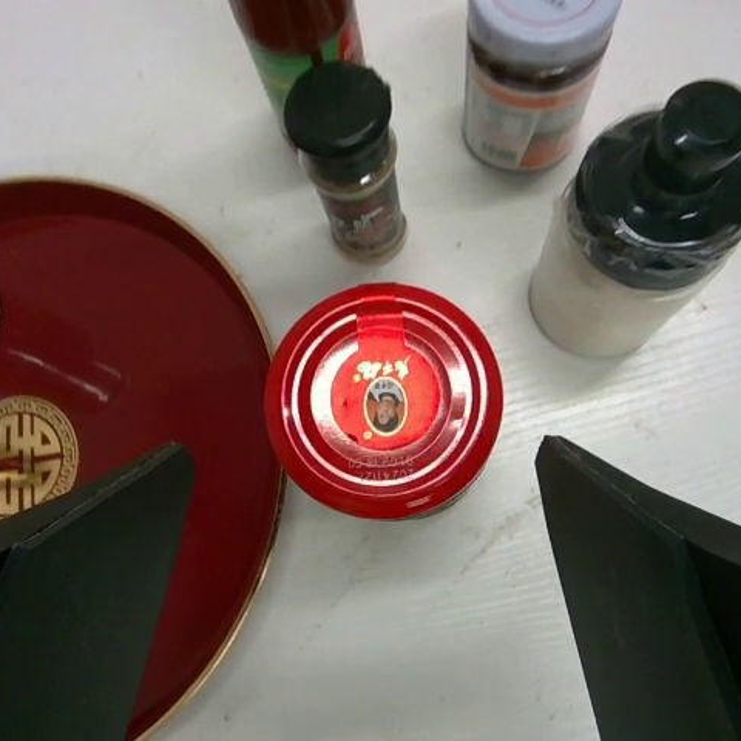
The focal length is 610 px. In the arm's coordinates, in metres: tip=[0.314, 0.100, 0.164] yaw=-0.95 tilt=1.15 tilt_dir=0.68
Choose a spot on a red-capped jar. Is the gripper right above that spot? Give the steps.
Red-capped jar: pixel (385, 386)
Going straight down, the gripper lands at: (369, 460)
Gap right in the image ~ 0.004 m
Gap up in the image ~ 0.019 m
Image right, in the arm's axes = (cos(yaw), sin(yaw)) = (cos(-0.95), sin(-0.95)) = (0.582, -0.813)
Image up, in the arm's axes = (-sin(yaw), cos(yaw)) = (0.813, 0.582)
Move = gap right * image right + gap up * image up = 0.004 * (0.582, -0.813) + 0.019 * (0.813, 0.582) = (0.018, 0.008) m
New position = tip + move = (0.314, 0.100) + (0.018, 0.008) = (0.332, 0.108) m
Length of the move = sqrt(0.018**2 + 0.008**2) = 0.01970 m
Lined up (within 0.02 m)? 0.01970 < 0.02, so yes
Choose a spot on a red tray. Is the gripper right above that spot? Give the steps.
Red tray: pixel (130, 332)
Going straight down, the gripper lands at: (369, 460)
Gap right in the image ~ -0.147 m
Gap up in the image ~ 0.088 m
Image right, in the arm's axes = (cos(yaw), sin(yaw)) = (cos(-0.95), sin(-0.95)) = (0.582, -0.813)
Image up, in the arm's axes = (-sin(yaw), cos(yaw)) = (0.813, 0.582)
Move = gap right * image right + gap up * image up = -0.147 * (0.582, -0.813) + 0.088 * (0.813, 0.582) = (-0.014, 0.171) m
New position = tip + move = (0.314, 0.100) + (-0.014, 0.171) = (0.300, 0.271) m
Length of the move = sqrt((-0.014)**2 + 0.171**2) = 0.172 m
Lined up (within 0.02 m)? 0.172 >= 0.02, so no
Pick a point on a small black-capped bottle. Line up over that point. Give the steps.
Small black-capped bottle: pixel (340, 107)
Going straight down, the gripper lands at: (369, 460)
Gap right in the image ~ -0.013 m
Gap up in the image ~ 0.133 m
Image right, in the arm's axes = (cos(yaw), sin(yaw)) = (cos(-0.95), sin(-0.95)) = (0.582, -0.813)
Image up, in the arm's axes = (-sin(yaw), cos(yaw)) = (0.813, 0.582)
Move = gap right * image right + gap up * image up = -0.013 * (0.582, -0.813) + 0.133 * (0.813, 0.582) = (0.101, 0.088) m
New position = tip + move = (0.314, 0.100) + (0.101, 0.088) = (0.415, 0.188) m
Length of the move = sqrt(0.101**2 + 0.088**2) = 0.134 m
Lined up already (within 0.02 m)? 0.134 >= 0.02, so no
